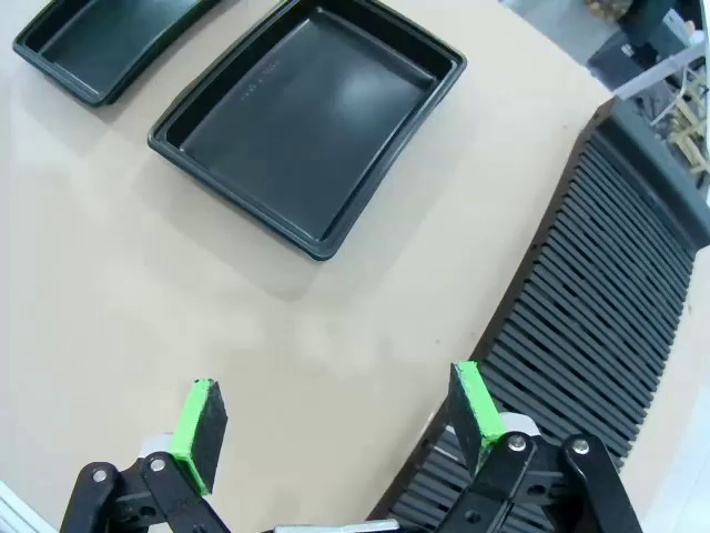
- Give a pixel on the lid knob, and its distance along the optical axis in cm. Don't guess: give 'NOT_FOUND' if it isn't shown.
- NOT_FOUND
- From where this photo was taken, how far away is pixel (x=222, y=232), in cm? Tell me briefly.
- 24.7 cm from the camera.
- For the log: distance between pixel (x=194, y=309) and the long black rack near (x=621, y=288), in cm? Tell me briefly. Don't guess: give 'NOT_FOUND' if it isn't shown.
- Roughly 31.9 cm.
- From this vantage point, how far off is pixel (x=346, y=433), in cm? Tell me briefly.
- Estimated at 24.5 cm.
